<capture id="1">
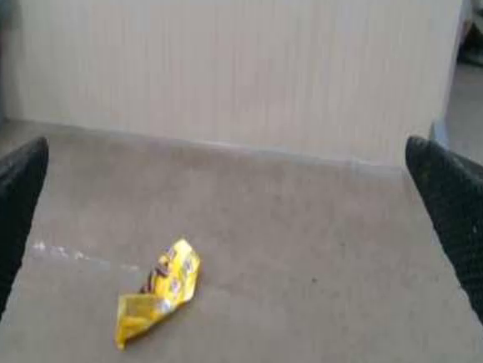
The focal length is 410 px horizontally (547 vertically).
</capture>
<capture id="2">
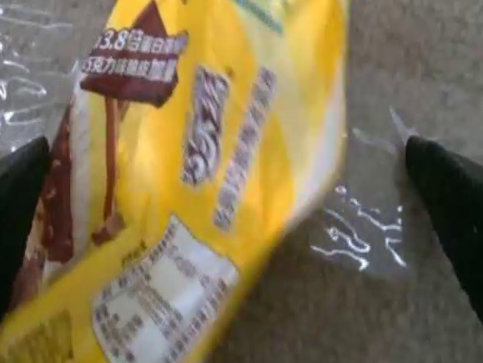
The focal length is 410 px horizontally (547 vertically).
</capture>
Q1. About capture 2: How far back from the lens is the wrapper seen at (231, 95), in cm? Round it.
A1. 11 cm

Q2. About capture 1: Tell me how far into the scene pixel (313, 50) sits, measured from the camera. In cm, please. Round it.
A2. 101 cm

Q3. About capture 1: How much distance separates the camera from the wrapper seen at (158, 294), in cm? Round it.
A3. 69 cm

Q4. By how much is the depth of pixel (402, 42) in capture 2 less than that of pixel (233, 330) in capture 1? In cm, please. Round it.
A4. 55 cm

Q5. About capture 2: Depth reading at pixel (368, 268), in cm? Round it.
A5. 12 cm

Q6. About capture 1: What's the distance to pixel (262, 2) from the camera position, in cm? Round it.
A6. 99 cm

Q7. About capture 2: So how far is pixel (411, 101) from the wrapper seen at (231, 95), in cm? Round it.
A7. 6 cm

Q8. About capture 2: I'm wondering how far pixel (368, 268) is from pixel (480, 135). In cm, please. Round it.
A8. 4 cm

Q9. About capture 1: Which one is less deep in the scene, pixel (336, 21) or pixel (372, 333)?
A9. pixel (372, 333)

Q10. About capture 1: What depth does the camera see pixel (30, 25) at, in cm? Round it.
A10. 109 cm

